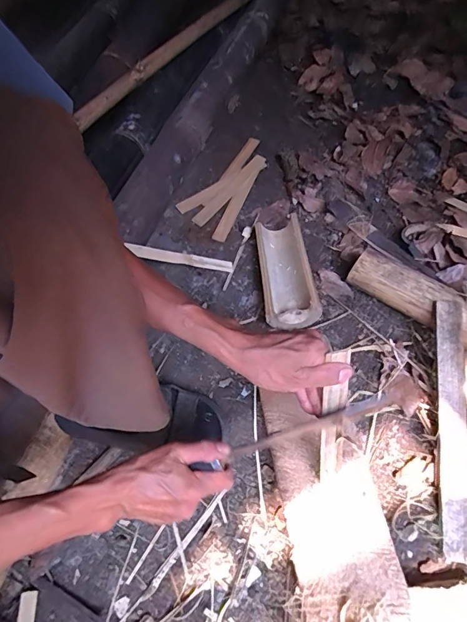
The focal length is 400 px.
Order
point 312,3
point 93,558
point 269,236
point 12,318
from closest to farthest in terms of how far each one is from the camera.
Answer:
point 12,318
point 93,558
point 269,236
point 312,3

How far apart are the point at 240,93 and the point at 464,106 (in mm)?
552

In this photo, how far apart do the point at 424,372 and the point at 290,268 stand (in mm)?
284

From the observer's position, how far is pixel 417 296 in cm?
64.0

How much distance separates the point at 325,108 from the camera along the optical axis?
3.428 ft

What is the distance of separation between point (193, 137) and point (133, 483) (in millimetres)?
669

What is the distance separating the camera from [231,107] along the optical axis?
100.5 cm

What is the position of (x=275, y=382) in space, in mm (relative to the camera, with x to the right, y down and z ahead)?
(40, 69, 385)

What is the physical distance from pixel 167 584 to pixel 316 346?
0.388 metres

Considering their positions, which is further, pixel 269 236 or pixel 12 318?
pixel 269 236

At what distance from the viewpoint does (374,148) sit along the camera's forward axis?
0.931 metres

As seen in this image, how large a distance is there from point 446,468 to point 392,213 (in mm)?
517

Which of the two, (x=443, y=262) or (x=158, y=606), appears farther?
(x=443, y=262)

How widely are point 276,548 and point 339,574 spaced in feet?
0.288

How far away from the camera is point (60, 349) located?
275 millimetres

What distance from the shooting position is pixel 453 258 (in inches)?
28.93

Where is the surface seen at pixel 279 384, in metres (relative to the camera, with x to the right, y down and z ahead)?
(0.044, 0.071, 0.386)

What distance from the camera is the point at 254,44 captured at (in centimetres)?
107.5

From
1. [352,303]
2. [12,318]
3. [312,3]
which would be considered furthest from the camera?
[312,3]

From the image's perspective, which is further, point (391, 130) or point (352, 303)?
point (391, 130)

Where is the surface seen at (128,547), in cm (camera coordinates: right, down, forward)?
(-14.2, 32.2, 54.5)

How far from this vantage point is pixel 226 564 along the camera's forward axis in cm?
51.9

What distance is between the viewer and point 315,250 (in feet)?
2.569
